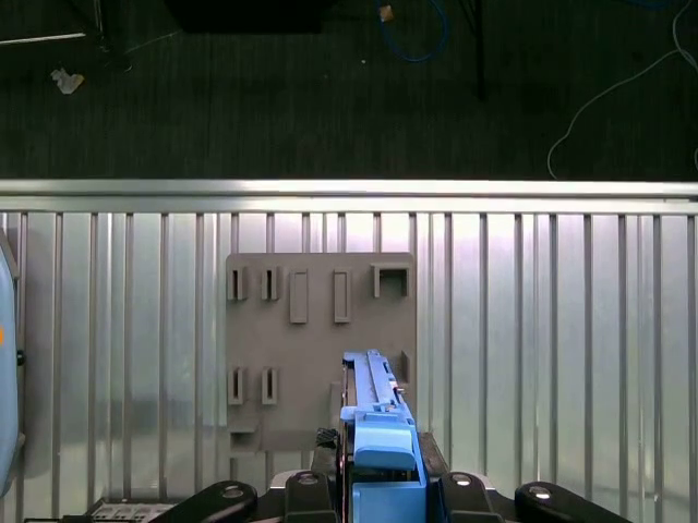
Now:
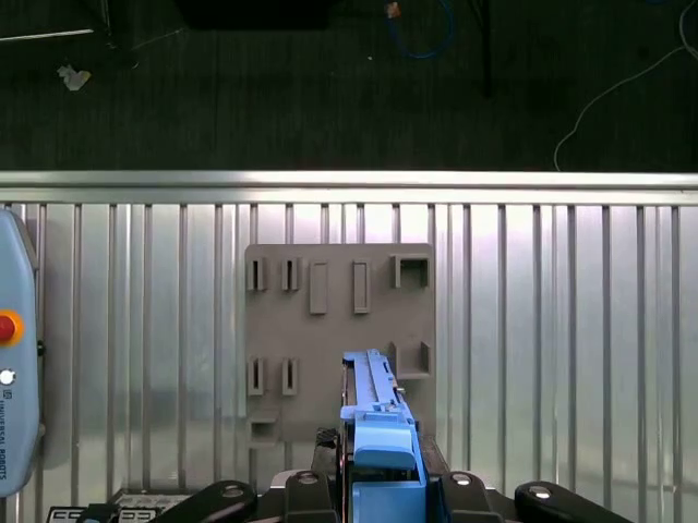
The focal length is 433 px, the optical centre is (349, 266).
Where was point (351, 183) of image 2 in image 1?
[333, 192]
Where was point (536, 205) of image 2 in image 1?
[517, 214]
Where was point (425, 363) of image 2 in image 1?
[405, 372]
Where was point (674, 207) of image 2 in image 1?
[656, 216]
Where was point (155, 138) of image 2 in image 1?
[148, 142]
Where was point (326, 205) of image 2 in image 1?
[307, 214]
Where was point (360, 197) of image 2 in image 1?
[342, 206]
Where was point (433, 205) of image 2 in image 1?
[414, 214]
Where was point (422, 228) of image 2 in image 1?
[403, 237]
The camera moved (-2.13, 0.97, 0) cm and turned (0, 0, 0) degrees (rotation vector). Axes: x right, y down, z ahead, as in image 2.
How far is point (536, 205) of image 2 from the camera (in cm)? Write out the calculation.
Same point in image 1: (517, 214)
Lens distortion: small
With the camera's turn undone = (517, 214) rotated by (0, 0, 0) degrees = (517, 214)
Shift in x = 517 − 536 = -19 px
Pixels from centre = 517 − 349 = 168 px
Depth = (focal length × move right − pixels from centre × move ahead) / shift = (433 × (-2.13) − 168 × 0) / (-19) = (-922.29 − 0) / (-19) = -922.29 / (-19) = 48.5 cm
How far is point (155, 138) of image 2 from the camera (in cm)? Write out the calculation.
Same point in image 1: (148, 142)
Lens distortion: small
With the camera's turn undone = (148, 142) rotated by (0, 0, 0) degrees = (148, 142)
Shift in x = 148 − 155 = -7 px, too small to triangulate
Estimated depth ≈ 130.6 cm
